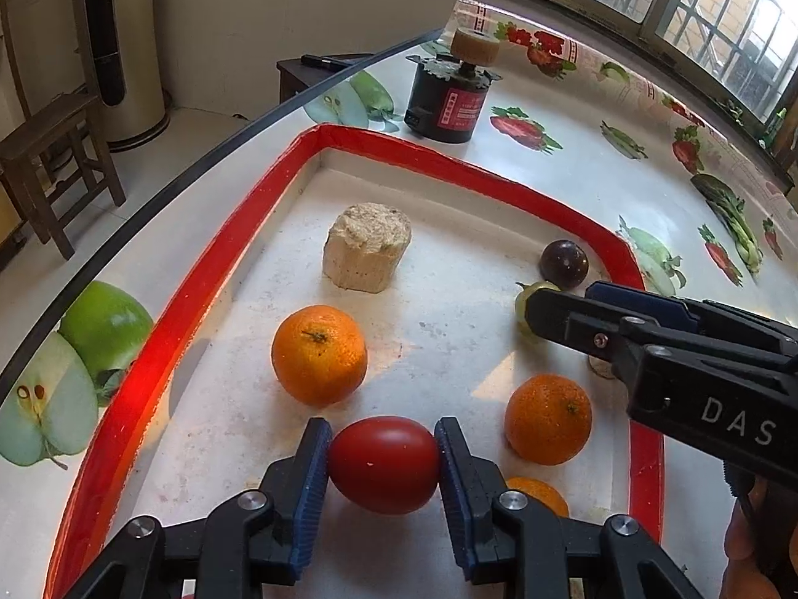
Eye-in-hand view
In OpenGL-style texture coordinates with v = 0 at the bottom of the image, which has the greater v, the orange at (x=319, y=354) or the red tomato at (x=383, y=464)? Answer: the orange
If arms enter from the left and right edges of the photo and the nearer arm always does the grasp, should the right arm take the red-rimmed tray at (x=185, y=321)? Answer: no
Sorting the orange at (x=319, y=354) and the red tomato at (x=383, y=464) by pixel row counted from the top, largest first, which ends up first in the list: the red tomato at (x=383, y=464) or the orange at (x=319, y=354)? Answer: the red tomato
